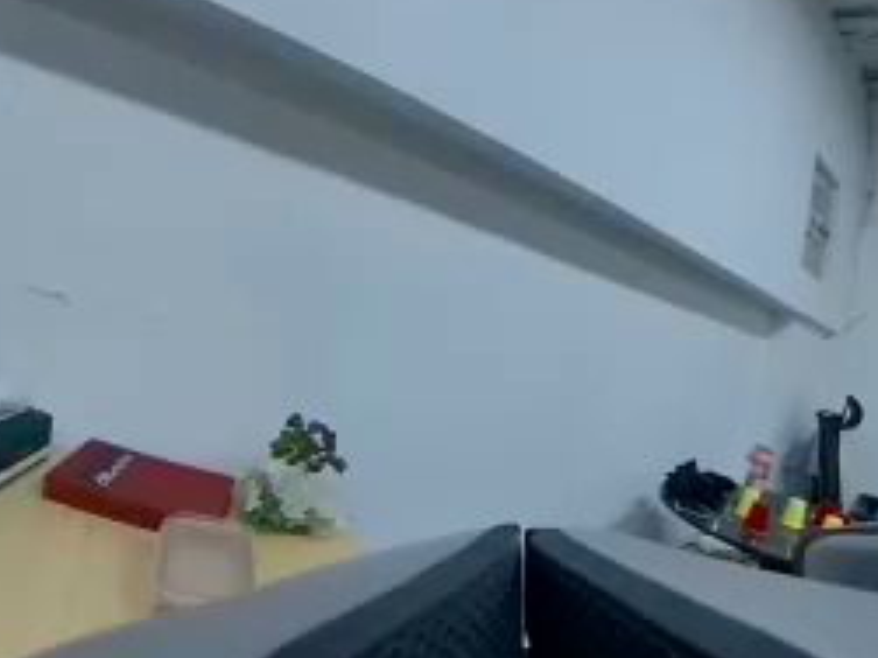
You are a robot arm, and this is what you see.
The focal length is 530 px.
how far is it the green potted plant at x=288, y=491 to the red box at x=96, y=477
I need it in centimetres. 27.7 centimeters
